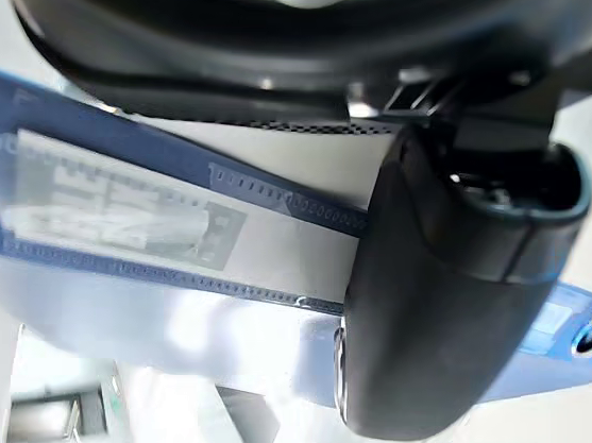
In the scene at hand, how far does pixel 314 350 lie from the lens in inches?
3.63

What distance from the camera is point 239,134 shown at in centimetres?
6.3

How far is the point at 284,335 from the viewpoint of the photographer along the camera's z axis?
3.46 inches

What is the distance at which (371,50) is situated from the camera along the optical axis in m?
0.046

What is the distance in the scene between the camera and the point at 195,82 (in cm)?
4.9

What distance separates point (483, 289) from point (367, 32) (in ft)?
0.132

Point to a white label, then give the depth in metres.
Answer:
(119, 222), 0.065 metres

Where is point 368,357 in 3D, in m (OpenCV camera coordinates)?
(0.015, 0.029, 0.065)

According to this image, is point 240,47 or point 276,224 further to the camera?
point 276,224

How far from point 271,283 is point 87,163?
4.4cm

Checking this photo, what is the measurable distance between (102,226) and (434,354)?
68mm

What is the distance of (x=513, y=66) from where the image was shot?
4.5cm

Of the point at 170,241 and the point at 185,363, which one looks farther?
the point at 185,363

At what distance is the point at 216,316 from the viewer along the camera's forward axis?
3.25 inches

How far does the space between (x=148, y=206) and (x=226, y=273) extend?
22 millimetres

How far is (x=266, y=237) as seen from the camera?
7.2cm

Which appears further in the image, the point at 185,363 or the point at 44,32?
the point at 185,363

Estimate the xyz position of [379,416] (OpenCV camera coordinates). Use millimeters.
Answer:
(20, 46, 71)
